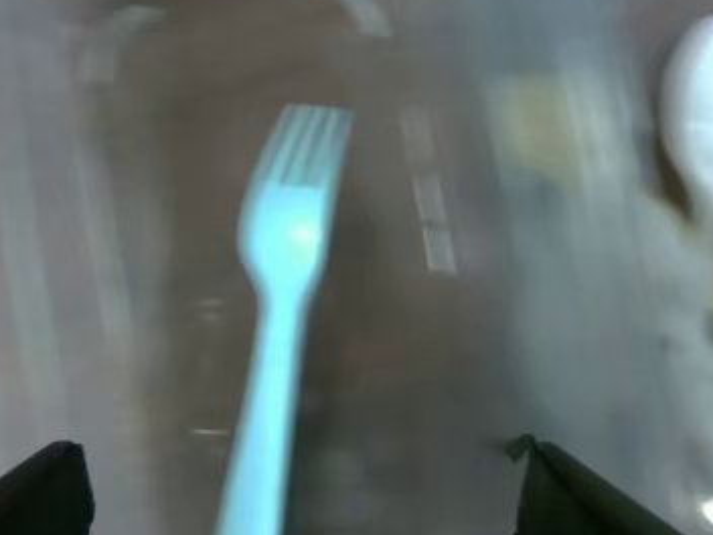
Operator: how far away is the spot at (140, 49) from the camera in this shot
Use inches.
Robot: Looks like 8.6 inches.
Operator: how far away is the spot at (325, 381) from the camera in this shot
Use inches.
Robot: Looks like 8.9 inches.
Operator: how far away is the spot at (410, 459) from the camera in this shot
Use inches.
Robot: Looks like 9.1 inches.
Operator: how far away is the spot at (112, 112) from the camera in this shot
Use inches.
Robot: Looks like 8.6 inches.
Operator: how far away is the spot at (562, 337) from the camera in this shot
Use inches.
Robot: Looks like 9.4 inches.
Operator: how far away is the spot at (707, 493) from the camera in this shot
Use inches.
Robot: Looks like 9.6 inches.
